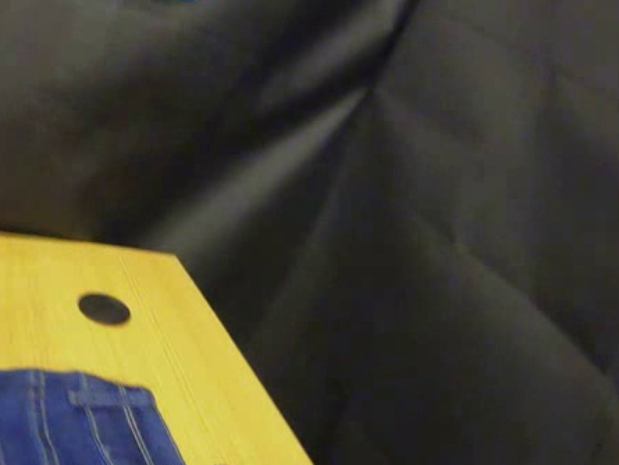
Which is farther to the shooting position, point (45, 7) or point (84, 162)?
point (84, 162)

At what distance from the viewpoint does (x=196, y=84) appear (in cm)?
49.1

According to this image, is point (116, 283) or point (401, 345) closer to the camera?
point (116, 283)

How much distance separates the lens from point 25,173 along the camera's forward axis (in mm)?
401

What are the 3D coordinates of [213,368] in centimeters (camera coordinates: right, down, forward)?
(-8.0, 13.6, 37.1)

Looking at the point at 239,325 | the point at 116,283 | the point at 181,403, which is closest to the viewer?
the point at 181,403

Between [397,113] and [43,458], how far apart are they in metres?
0.700

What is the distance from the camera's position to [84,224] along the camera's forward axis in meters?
0.486

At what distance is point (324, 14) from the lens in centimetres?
57.7

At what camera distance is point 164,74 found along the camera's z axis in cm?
45.6

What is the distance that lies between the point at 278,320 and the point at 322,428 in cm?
22.4

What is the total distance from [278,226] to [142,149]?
0.272m

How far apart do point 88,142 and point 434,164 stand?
496 mm

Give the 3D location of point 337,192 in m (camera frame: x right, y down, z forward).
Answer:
(0.049, -0.073, 0.737)

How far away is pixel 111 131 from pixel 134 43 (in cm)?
11.7

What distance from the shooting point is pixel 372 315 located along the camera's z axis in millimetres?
691

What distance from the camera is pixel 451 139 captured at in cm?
66.4

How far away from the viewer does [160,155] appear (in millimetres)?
509

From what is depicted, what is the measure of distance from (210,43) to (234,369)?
404mm

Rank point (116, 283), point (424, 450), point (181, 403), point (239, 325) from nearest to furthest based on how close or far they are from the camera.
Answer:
point (181, 403) → point (116, 283) → point (424, 450) → point (239, 325)

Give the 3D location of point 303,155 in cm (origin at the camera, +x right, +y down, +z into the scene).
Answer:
(-0.3, -13.1, 67.5)

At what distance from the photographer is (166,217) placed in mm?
567

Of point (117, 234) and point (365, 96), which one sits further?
point (365, 96)
